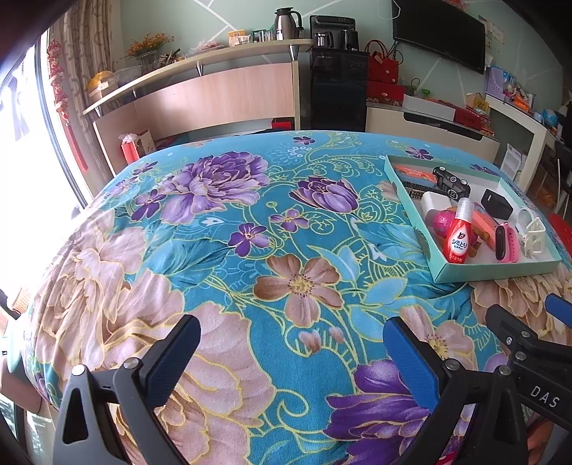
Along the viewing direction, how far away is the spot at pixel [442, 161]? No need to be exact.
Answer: About 35 cm
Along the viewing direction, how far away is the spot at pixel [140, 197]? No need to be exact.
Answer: About 30 cm
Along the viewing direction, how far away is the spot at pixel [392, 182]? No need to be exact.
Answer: About 29 cm
